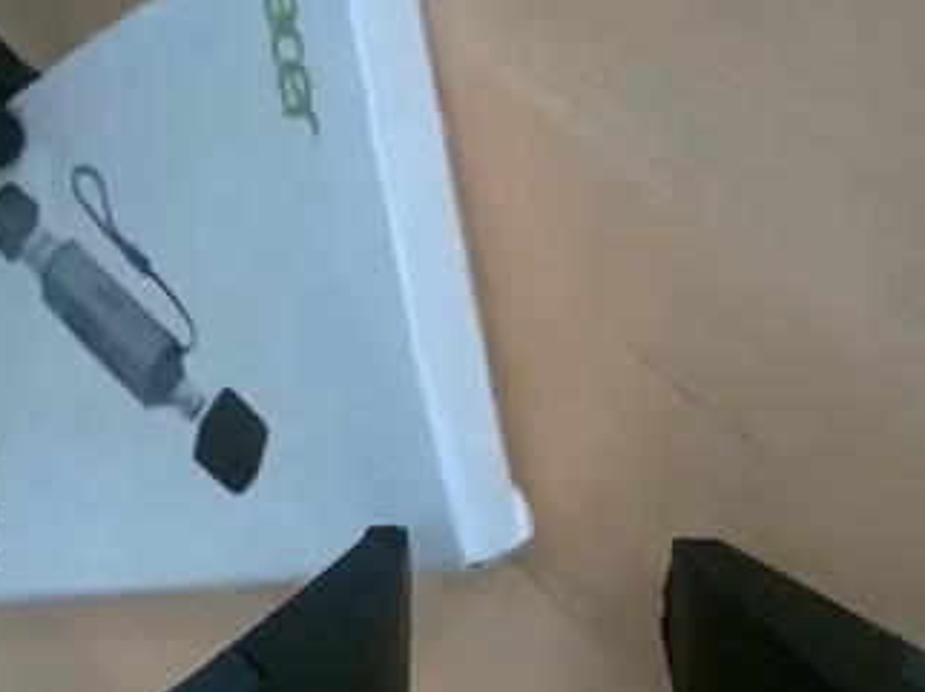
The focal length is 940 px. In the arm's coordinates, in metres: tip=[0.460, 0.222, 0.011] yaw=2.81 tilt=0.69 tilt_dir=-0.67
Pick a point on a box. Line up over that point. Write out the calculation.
Box: at (185, 354)
Going straight down, the gripper lands at: (603, 535)
Gap right in the picture ≈ -0.058 m
Gap up in the picture ≈ 0.021 m
Picture right, in the arm's axes = (cos(yaw), sin(yaw)) = (cos(2.81), sin(2.81)) = (-0.946, 0.326)
Picture up, in the arm's axes = (-sin(yaw), cos(yaw)) = (-0.326, -0.946)
Move = gap right × picture right + gap up × picture up = -0.058 × (-0.946, 0.326) + 0.021 × (-0.326, -0.946) = (0.048, -0.039) m
Target = tip + move = (0.460, 0.222) + (0.048, -0.039) = (0.508, 0.183) m
Length of the move = √(0.048² + (-0.039)²) = 0.062 m
Lined up before the move (within 0.02 m)? 0.062 ≥ 0.02, so no
